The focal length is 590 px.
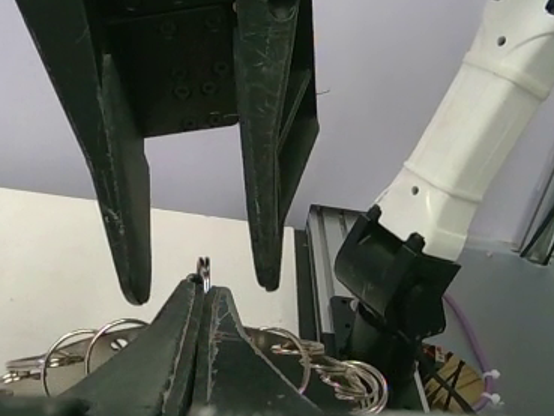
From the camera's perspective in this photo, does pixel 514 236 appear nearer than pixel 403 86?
No

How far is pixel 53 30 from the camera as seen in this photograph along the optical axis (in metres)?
0.163

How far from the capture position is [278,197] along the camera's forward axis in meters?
0.174

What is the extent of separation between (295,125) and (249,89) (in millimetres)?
38

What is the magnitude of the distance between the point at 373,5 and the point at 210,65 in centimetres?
54.3

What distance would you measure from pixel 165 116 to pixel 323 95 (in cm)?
55.1

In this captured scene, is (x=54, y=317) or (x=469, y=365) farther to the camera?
(x=469, y=365)

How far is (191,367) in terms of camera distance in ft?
0.296

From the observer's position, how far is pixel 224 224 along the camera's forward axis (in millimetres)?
745

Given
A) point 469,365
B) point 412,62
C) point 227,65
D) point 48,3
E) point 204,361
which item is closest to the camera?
point 204,361

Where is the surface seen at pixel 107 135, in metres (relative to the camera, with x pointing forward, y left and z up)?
(0.167, 0.049, 0.021)

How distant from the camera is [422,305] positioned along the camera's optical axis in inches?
18.47

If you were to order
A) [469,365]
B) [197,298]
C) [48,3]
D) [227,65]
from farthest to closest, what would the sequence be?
[469,365], [227,65], [48,3], [197,298]

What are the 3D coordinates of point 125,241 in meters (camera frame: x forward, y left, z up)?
(0.168, 0.044, -0.010)

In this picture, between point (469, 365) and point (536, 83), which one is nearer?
point (536, 83)

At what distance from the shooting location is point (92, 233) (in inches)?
26.65

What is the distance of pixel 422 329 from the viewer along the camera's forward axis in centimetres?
48.4

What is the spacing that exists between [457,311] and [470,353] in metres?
0.063

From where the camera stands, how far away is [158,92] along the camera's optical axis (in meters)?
0.200

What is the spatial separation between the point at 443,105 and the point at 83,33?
34.8 cm

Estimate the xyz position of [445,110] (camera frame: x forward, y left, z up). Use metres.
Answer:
(0.457, -0.125, 0.073)

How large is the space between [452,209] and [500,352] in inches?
9.37

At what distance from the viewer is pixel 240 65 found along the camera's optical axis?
0.164 metres
